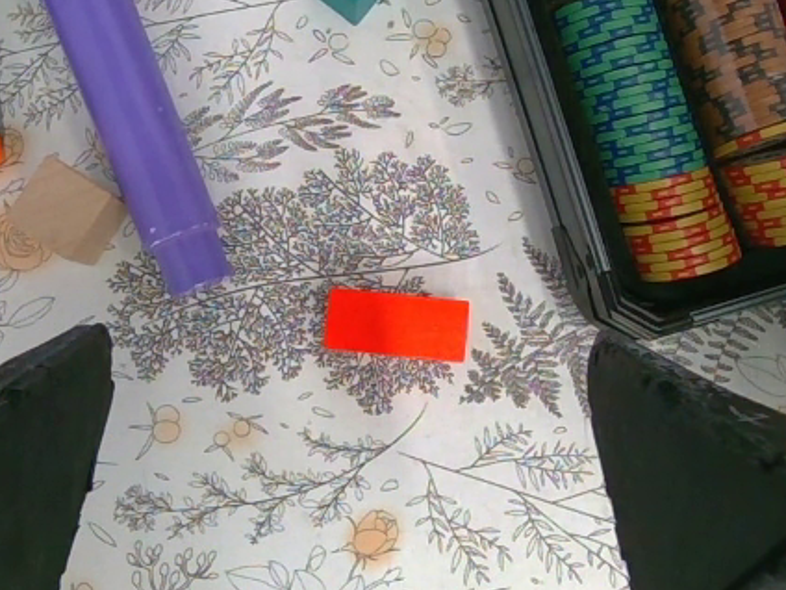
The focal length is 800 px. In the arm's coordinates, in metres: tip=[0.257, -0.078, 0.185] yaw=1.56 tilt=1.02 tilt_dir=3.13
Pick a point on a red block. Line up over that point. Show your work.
Red block: pixel (395, 323)
Where the gripper would land: (346, 352)
Gap right in the image ≈ 0.019 m
Gap up in the image ≈ 0.011 m
Image right, in the arm's axes = (cos(yaw), sin(yaw)) = (cos(1.56), sin(1.56)) = (0.011, 1.000)
Image up, in the arm's axes = (-sin(yaw), cos(yaw)) = (-1.000, 0.011)
Move = gap right × image right + gap up × image up = 0.019 × (0.011, 1.000) + 0.011 × (-1.000, 0.011) = (-0.011, 0.019) m
New position = tip + move = (0.257, -0.078) + (-0.011, 0.019) = (0.246, -0.059) m
Distance to move = √((-0.011)² + 0.019²) = 0.022 m
Already lined up (within 0.02 m)? 0.022 ≥ 0.02, so no
